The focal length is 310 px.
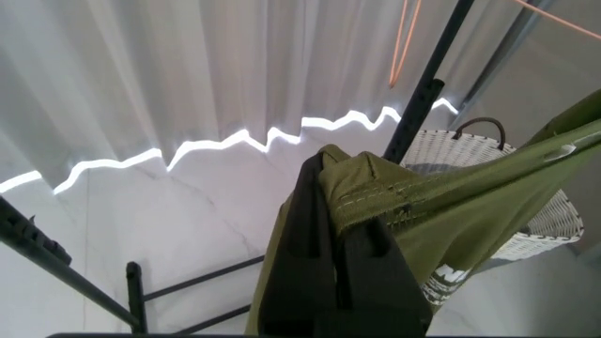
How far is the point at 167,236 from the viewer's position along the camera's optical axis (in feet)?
3.67

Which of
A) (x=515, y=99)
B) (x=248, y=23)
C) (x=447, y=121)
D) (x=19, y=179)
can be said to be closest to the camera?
(x=248, y=23)

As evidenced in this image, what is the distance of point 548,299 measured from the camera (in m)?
1.13

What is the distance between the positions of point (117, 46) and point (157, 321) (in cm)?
85.7

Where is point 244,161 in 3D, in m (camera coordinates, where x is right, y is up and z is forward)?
(-0.245, 0.036, 1.387)

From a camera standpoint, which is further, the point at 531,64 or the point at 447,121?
the point at 447,121

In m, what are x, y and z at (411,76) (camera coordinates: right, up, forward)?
(0.561, 0.465, 1.520)

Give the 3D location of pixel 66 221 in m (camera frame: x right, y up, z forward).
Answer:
(-0.855, -0.188, 1.113)

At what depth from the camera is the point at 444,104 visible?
71.27 inches

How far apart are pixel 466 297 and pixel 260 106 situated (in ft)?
3.51

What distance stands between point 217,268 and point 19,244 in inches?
25.92

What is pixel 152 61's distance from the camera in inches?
39.83

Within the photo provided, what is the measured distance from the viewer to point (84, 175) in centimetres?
124.3

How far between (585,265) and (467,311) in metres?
0.61

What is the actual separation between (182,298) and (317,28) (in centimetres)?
106.0

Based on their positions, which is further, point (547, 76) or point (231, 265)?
point (547, 76)

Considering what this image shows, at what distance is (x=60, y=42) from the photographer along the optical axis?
87.4 centimetres

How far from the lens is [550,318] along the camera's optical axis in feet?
3.55

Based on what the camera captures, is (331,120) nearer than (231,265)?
No

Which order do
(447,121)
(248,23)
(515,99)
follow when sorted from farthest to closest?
(447,121) → (515,99) → (248,23)

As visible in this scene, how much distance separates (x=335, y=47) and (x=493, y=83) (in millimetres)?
806

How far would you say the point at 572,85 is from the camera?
117.7 cm

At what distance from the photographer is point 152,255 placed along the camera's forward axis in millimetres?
1066
